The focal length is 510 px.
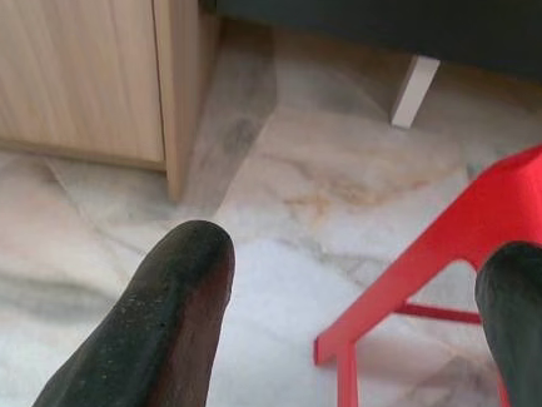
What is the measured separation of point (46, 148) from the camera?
28.71 inches

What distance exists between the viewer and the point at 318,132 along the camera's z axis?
0.923 metres

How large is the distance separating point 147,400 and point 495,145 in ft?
3.374

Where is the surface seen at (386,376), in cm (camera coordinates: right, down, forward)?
(15.5, 23.2, 65.4)

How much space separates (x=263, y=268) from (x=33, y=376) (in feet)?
1.041

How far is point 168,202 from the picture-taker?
78.4 centimetres

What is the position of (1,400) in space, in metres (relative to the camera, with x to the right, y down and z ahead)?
(-0.308, 0.226, 0.595)

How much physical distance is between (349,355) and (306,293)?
184 millimetres

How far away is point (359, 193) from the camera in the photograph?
0.846 metres

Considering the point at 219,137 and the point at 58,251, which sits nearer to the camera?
the point at 58,251

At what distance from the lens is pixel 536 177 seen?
29.8 centimetres

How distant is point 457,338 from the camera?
2.286 feet

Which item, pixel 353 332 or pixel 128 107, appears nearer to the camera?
pixel 353 332

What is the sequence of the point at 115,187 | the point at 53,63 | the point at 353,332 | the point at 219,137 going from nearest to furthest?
1. the point at 353,332
2. the point at 53,63
3. the point at 115,187
4. the point at 219,137

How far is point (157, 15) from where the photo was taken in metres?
0.536

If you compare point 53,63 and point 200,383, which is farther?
point 53,63

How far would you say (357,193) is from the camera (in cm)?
84.5

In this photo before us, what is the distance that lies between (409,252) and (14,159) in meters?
0.627

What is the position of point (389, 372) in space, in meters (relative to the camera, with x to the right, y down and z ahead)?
(0.161, 0.228, 0.657)

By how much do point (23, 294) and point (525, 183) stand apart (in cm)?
61.7

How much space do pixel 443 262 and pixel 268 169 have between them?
512 millimetres

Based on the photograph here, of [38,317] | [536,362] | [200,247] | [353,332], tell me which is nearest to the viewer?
[536,362]

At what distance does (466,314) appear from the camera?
599 mm
